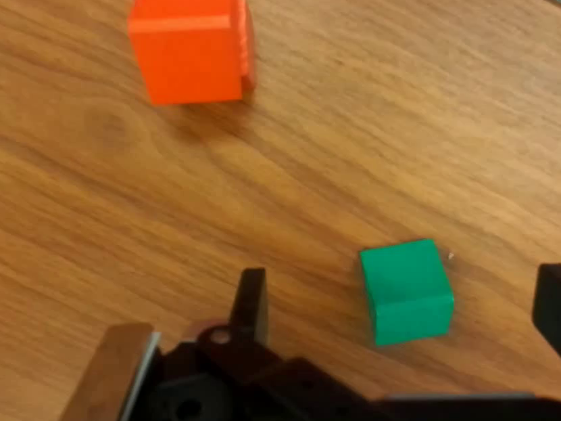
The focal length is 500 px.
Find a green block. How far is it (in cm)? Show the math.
Location: (407, 292)
Opposite edges: (399, 243), (417, 339)
Apparent size = sqrt((417 - 399)**2 + (339 - 243)**2) = 98 px
Real size ~ 3.6 cm
Distance = focal length * real size / apparent size = 500 * 3.6 / 98 = 18.4 cm
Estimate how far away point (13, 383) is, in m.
0.19
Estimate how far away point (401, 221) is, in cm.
19.4
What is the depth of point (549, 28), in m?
0.19
